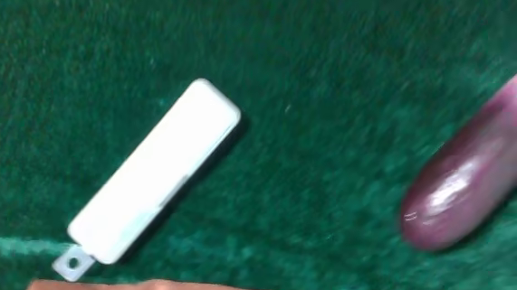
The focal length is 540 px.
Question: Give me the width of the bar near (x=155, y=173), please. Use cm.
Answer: 3.6 centimeters

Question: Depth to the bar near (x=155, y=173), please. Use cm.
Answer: 33.2 centimeters

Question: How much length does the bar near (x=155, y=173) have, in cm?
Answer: 14.9 centimeters

